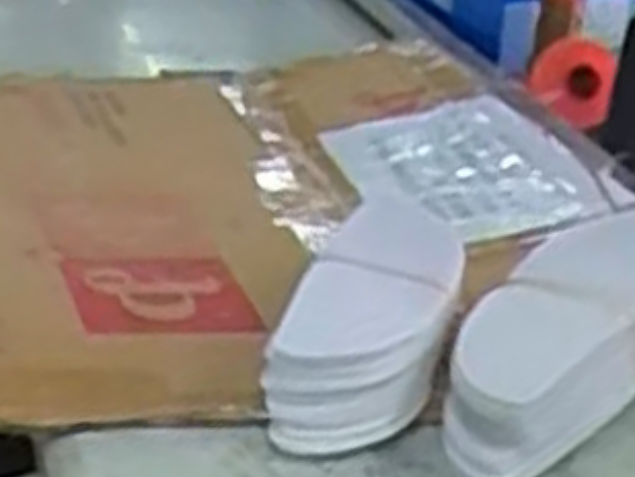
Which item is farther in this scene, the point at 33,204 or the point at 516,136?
the point at 516,136

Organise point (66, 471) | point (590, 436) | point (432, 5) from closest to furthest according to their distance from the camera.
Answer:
point (66, 471), point (590, 436), point (432, 5)

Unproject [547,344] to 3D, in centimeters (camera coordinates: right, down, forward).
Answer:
(10.6, 5.0, 69.5)

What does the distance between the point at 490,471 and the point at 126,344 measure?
0.637ft

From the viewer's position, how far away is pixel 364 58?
1.19m

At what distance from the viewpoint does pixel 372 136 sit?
1.06 meters

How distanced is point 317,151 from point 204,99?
0.415 ft

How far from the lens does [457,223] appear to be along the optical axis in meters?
0.95

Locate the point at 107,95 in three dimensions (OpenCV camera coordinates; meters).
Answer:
(-0.161, -0.110, 1.100)

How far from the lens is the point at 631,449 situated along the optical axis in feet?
2.46

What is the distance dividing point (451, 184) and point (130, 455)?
0.41m

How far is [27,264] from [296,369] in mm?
229

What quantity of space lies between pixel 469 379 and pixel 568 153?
38.5cm

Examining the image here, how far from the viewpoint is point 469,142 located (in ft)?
3.46

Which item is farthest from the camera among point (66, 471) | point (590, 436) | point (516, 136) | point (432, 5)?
point (432, 5)

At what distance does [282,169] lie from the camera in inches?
40.71

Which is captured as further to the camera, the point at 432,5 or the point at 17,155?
the point at 432,5

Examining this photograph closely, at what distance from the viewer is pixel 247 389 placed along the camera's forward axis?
714mm

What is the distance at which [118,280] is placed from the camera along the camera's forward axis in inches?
32.27

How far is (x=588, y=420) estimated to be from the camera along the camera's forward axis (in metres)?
0.71

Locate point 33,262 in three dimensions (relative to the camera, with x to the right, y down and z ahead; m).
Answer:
(-0.169, 0.014, 0.850)

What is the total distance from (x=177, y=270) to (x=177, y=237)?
77 mm

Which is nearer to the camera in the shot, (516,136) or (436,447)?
(436,447)
